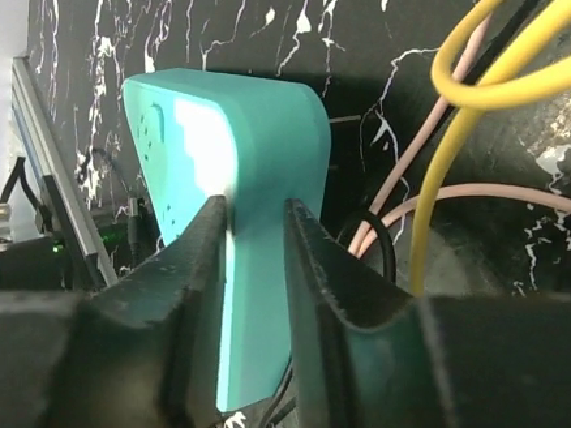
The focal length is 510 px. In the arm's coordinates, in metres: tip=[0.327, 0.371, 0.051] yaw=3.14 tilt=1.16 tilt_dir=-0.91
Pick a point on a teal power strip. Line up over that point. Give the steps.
Teal power strip: at (244, 138)
Spot straight below the gripper: (255, 207)
Gap right in the picture ≈ 0.009 m, ignoring height (the point only appears left of the landing spot because of the viewpoint)
Gap up in the picture ≈ 0.020 m
Picture right, in the arm's axes = (cos(yaw), sin(yaw)) = (cos(3.14), sin(3.14)) = (-1.000, 0.002)
Picture up, in the arm's axes = (-sin(yaw), cos(yaw)) = (-0.002, -1.000)
Move = gap right × picture right + gap up × picture up = 0.009 × (-1.000, 0.002) + 0.020 × (-0.002, -1.000) = (-0.009, -0.020) m
Target = tip + move = (0.327, 0.371) + (-0.009, -0.020) = (0.318, 0.351) m
Length of the move = √((-0.009)² + (-0.020)²) = 0.022 m
Lined up to begin with (within 0.02 m)? 0.022 ≥ 0.02, so no
